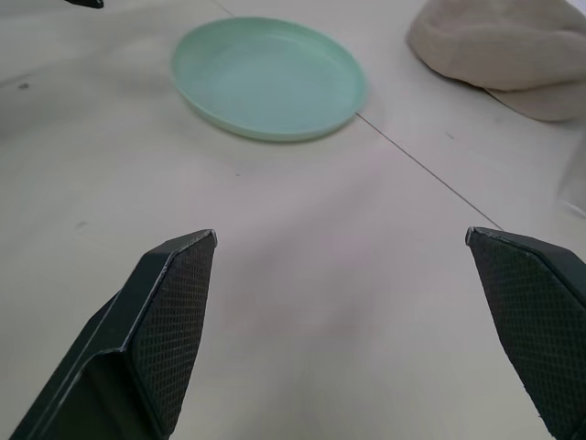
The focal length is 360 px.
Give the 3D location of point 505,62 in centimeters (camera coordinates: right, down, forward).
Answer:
(23.3, -16.7, 38.1)

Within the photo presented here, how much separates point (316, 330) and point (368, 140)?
0.201 metres

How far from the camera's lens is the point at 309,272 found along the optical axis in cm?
24.3

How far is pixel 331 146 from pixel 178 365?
284 mm

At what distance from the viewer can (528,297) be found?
75 mm

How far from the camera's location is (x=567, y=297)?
0.212 feet

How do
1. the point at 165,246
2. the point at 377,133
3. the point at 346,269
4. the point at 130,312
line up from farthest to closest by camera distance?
the point at 377,133 → the point at 346,269 → the point at 165,246 → the point at 130,312

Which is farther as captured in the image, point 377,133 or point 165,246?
point 377,133

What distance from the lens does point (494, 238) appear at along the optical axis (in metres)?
0.089

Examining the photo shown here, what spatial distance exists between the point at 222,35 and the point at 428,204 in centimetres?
27.7

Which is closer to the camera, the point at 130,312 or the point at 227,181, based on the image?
the point at 130,312

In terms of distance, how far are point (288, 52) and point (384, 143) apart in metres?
0.155

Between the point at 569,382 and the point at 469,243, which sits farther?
the point at 469,243

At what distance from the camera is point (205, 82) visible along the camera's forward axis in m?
0.341

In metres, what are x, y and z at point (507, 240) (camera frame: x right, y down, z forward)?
(0.052, 0.005, 0.084)

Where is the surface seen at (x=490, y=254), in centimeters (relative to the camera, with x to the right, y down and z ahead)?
(5.1, 0.9, 9.1)

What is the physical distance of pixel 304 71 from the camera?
0.386 meters

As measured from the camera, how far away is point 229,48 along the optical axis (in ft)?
1.254

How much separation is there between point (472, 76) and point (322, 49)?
173 mm

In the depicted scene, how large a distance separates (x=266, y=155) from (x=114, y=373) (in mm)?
264

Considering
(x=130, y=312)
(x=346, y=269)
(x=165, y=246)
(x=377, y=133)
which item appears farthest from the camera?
(x=377, y=133)

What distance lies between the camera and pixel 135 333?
0.194 feet

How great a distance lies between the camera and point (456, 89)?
1.384 ft
